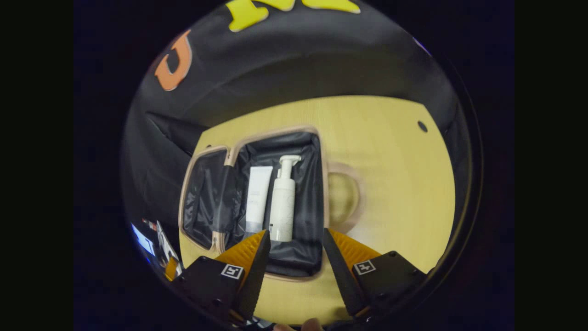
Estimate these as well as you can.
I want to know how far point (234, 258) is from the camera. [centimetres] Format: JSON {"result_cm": 8.9}
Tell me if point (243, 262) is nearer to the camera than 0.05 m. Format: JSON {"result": false}
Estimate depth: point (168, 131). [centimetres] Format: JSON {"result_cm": 48.7}
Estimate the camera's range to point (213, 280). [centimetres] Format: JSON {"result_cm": 5.4}
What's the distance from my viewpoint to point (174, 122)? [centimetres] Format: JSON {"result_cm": 46.9}
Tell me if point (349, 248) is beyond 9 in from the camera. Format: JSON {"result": false}
